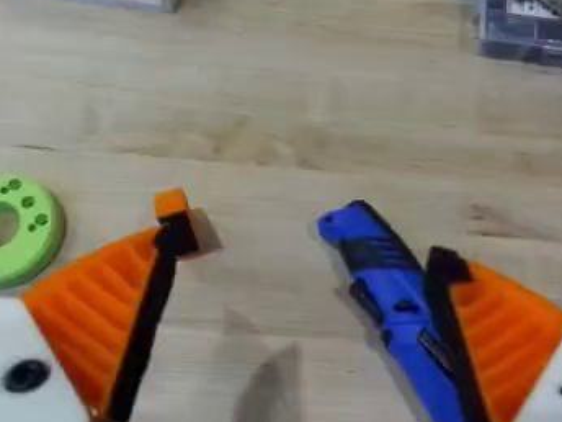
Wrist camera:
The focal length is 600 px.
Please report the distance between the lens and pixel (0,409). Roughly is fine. about 13 centimetres
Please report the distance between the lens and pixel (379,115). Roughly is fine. about 50 centimetres
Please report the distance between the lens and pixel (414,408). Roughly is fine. about 41 centimetres
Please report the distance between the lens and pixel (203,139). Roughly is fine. about 50 centimetres
